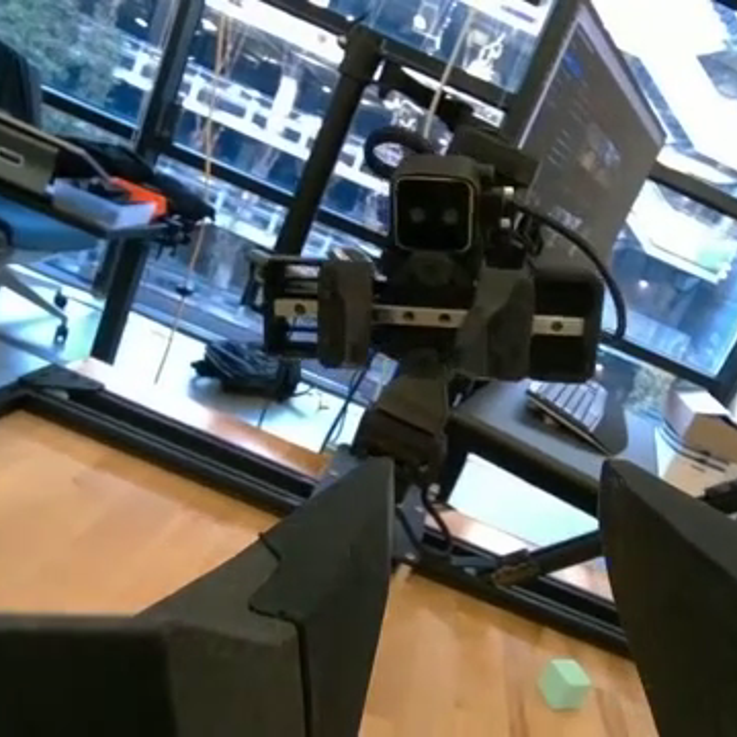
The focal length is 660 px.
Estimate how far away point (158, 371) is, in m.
2.877
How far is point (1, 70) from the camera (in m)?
2.648
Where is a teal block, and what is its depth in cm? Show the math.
Position in the image: (566, 684)
Opposite edges: (539, 684), (590, 684)
Apparent span = 590 − 539 = 51 px
Actual span ≈ 4.6 cm
Depth = focal length × actual span / apparent span = 660 × 4.6 / 51 = 59.5 cm
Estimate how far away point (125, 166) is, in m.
2.169
